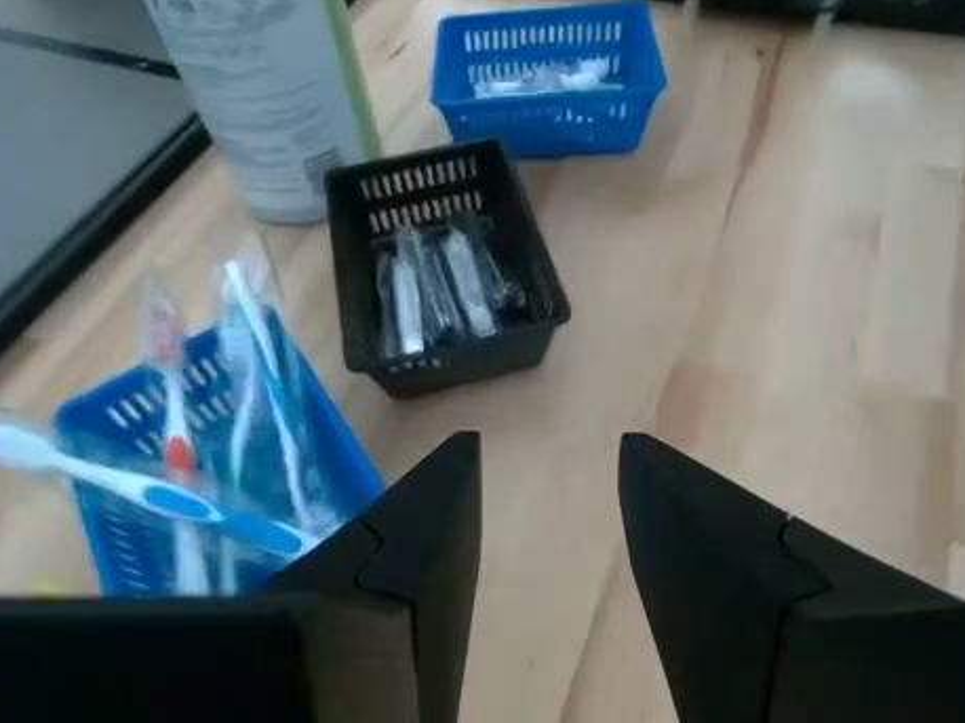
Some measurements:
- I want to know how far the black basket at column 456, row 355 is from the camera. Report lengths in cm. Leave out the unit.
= 33.4
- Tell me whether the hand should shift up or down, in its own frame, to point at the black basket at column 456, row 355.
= down
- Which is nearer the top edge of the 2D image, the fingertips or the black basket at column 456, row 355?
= the black basket at column 456, row 355
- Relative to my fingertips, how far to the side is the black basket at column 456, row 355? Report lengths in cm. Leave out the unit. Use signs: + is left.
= 2.9
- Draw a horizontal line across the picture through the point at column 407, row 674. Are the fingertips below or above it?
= above
